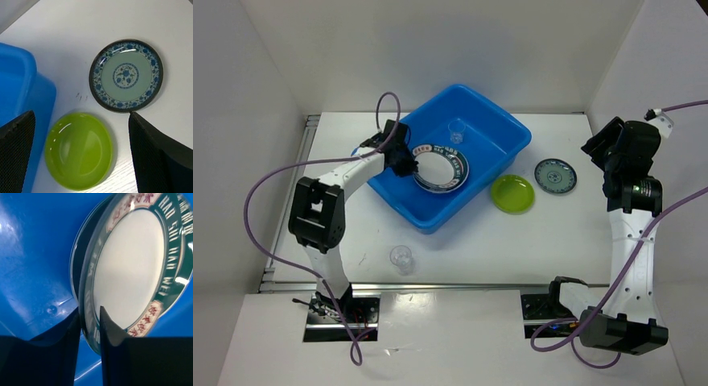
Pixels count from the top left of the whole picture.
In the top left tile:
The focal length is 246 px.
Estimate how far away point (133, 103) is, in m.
0.47
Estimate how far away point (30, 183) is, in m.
0.52
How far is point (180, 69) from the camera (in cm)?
45.6
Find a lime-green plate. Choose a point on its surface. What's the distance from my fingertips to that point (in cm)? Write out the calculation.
Where the fingertips would meet: pixel (80, 116), depth ~ 14.9 cm
Lime-green plate: pixel (79, 150), depth ~ 49.8 cm
Forward = object depth - fingertip depth = 49.8 - 14.9 = 34.9 cm
Right of the fingertips ~ -1.7 cm
Down from the fingertips ~ 11.3 cm
Total distance = sqrt(forward**2 + right**2 + down**2) = sqrt(34.9**2 + (-1.7)**2 + 11.3**2) = 36.7 cm
